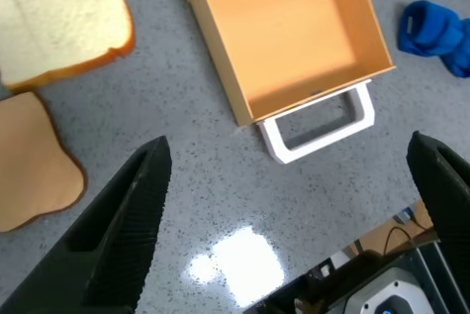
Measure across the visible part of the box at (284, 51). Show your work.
Actual span: about 20.1 cm
Opposite edges: (220, 78), (374, 14)
Apparent span = sqrt((374 - 220)^2 + (78 - 14)^2) = 167 px
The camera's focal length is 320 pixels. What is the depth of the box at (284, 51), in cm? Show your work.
Distance from the camera = focal length * actual span / apparent span = 320 * 20.1 / 167 = 38.5 cm
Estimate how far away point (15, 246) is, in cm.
30.3
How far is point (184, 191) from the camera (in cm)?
35.7
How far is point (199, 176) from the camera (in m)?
0.36
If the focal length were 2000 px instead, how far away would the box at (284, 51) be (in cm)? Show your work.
Distance from the camera = focal length * actual span / apparent span = 2000 * 20.1 / 167 = 240.7 cm
